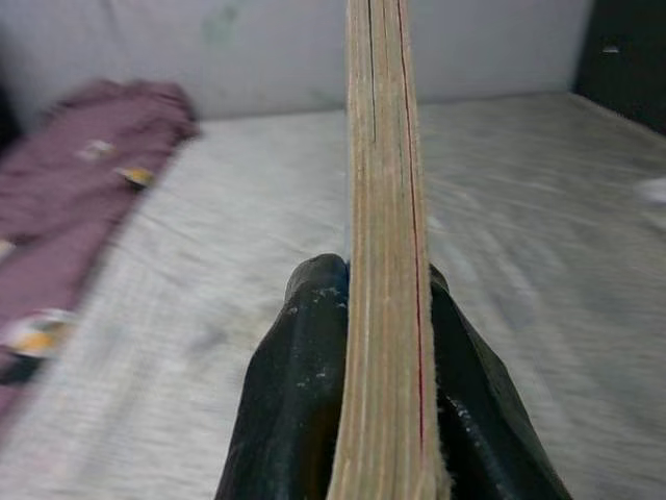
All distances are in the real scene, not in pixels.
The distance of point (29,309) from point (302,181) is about 54.9 cm.
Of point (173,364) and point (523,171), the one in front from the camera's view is point (173,364).
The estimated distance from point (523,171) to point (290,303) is 96.5 cm.
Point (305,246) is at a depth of 74.3 cm.
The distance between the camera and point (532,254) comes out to 68.7 cm.
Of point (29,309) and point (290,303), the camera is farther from point (29,309).
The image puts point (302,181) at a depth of 94.1 cm.
